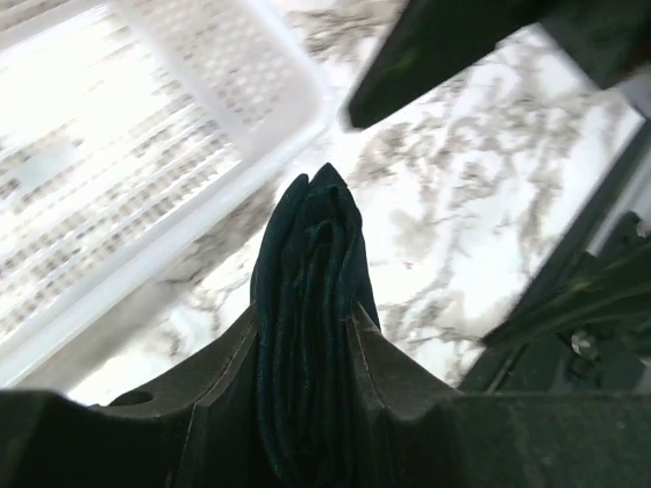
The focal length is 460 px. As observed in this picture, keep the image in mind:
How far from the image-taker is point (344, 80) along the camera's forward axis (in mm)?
465

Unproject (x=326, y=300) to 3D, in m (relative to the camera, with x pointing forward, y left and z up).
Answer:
(0.131, 0.000, -0.016)

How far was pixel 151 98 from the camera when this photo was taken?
39.2cm

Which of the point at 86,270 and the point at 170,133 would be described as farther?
the point at 170,133

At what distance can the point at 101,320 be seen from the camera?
1.103ft

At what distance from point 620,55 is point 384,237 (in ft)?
0.99

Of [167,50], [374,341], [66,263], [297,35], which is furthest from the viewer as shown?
[297,35]

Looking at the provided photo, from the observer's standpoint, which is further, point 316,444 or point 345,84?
point 345,84

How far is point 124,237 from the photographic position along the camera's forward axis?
0.35m

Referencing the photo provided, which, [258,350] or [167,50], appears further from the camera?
[167,50]

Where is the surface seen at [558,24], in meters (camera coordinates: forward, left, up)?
(0.154, -0.079, 0.074)

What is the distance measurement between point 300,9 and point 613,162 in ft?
1.37

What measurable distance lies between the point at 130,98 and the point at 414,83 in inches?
12.10

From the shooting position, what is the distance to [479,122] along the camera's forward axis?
1.667 feet

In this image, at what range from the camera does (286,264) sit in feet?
0.44

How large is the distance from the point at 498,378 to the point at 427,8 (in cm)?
38.1

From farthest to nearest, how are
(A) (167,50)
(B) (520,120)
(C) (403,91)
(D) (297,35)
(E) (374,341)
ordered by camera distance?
(B) (520,120) → (D) (297,35) → (A) (167,50) → (C) (403,91) → (E) (374,341)

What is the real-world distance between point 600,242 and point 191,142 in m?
0.46

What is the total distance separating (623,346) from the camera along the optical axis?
18.97 inches

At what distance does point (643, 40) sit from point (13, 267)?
1.245 ft

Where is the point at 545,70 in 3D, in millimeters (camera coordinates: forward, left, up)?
(567, -275, 217)

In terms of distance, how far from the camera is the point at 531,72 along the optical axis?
55.8cm

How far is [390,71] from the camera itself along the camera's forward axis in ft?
0.49
